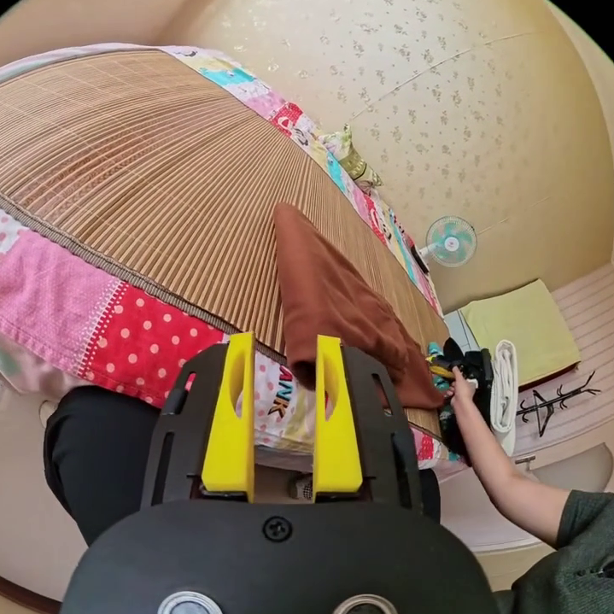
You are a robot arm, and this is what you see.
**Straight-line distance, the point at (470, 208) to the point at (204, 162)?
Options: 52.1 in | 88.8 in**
88.8 in

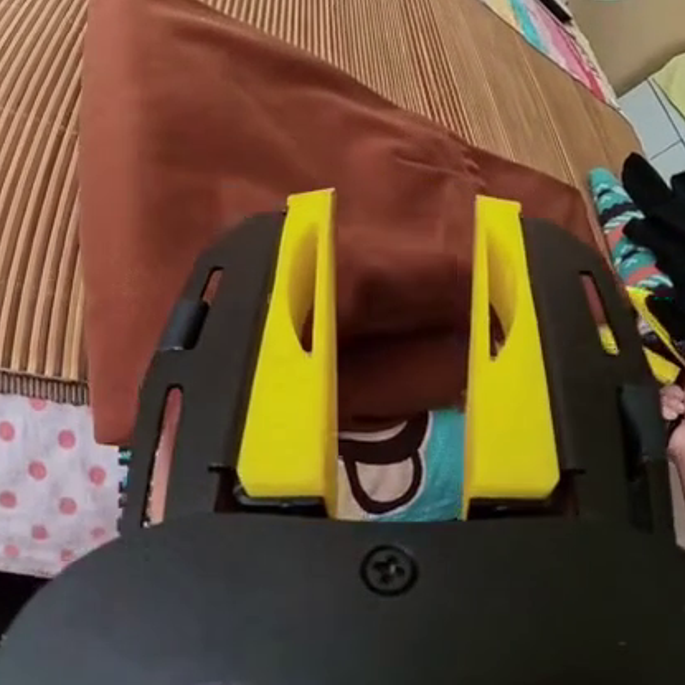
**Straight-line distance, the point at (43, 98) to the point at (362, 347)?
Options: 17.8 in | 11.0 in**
11.0 in

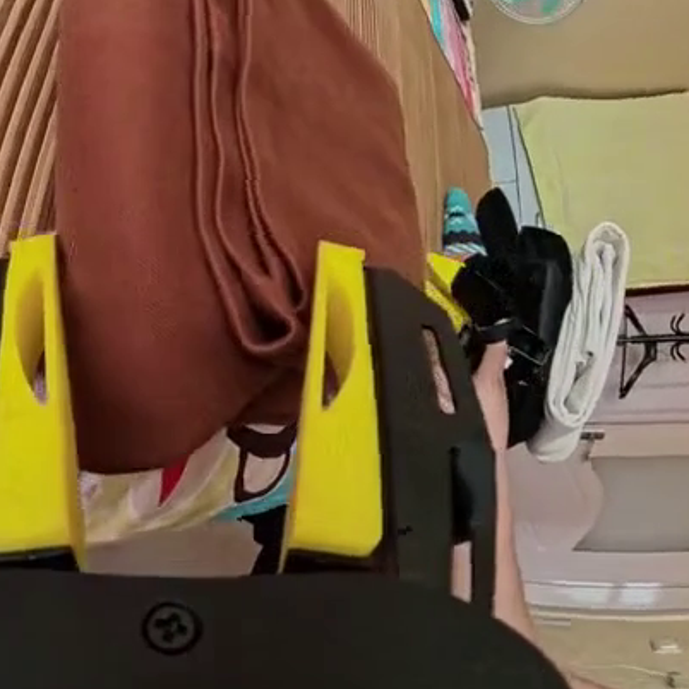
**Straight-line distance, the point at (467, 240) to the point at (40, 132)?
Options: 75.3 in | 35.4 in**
35.4 in

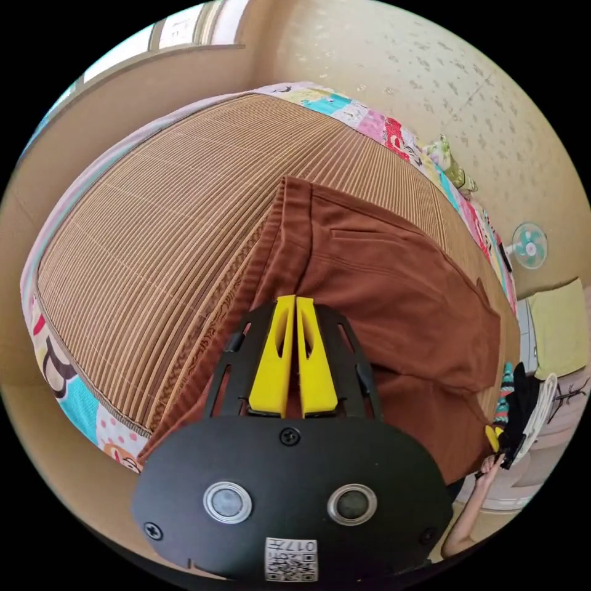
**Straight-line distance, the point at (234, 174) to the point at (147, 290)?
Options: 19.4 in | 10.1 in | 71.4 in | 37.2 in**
10.1 in

